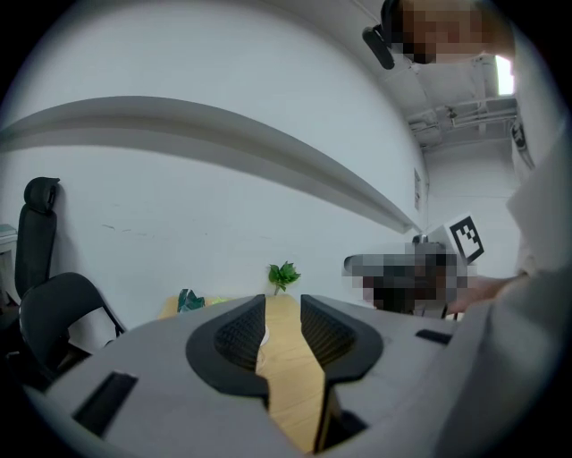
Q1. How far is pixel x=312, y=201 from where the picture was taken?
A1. It's 77.6cm away.

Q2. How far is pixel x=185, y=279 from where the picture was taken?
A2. It's 50.4cm away.

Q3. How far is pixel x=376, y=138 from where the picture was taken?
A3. It's 83.3cm away.

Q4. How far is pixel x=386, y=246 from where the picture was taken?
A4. It's 130.6cm away.

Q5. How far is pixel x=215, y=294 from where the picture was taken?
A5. It's 57.0cm away.

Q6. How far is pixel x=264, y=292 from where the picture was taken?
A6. It's 68.3cm away.

